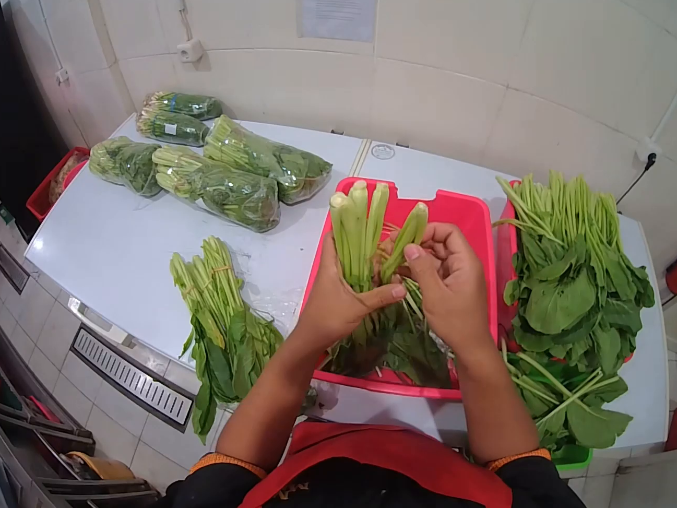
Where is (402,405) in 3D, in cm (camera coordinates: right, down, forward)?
(12.5, 30.8, 59.0)

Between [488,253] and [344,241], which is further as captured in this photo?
[488,253]

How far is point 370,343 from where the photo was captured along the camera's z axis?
46.5 cm

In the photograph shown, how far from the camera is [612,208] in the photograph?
59.8 centimetres

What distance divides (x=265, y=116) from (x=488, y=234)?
37.36 inches

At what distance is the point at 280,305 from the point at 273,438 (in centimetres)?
36.7

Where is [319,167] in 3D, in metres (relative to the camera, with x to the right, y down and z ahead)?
(-0.051, -0.222, 0.813)

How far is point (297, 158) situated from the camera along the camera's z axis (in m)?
0.803

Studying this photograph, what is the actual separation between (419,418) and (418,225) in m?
0.463

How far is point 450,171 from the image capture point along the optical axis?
3.166 ft

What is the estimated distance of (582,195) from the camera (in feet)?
1.907

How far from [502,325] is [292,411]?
468 millimetres

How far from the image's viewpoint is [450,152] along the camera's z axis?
1.018 meters

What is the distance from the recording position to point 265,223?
2.601 ft

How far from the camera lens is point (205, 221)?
33.65 inches

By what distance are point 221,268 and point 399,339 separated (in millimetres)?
438

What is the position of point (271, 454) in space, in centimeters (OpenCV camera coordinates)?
(-9.4, 27.4, 37.2)

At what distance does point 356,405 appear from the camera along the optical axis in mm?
607

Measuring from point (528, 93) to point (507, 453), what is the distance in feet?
3.107
